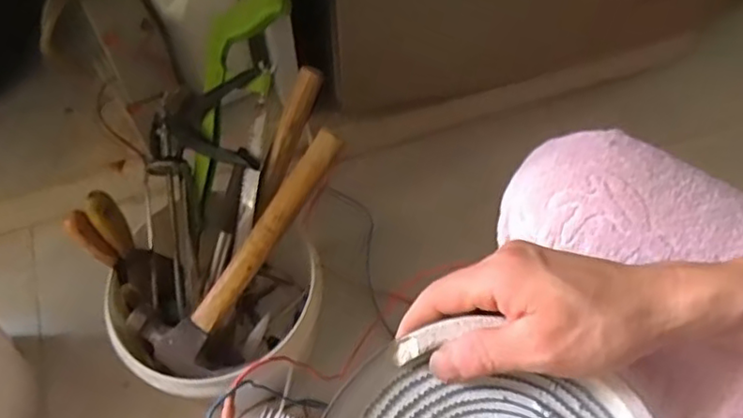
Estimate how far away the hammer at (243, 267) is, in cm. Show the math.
Edges: (136, 333), (341, 139)
Physical span across the line of sight ≈ 29.8 cm
Apparent span = √((341 − 136)² + (333 − 139)²) = 282 px
Focal length ≈ 630 px
Distance from the camera = focal length × physical span ÷ apparent span = 630 × 29.8 ÷ 282 = 66.6 cm
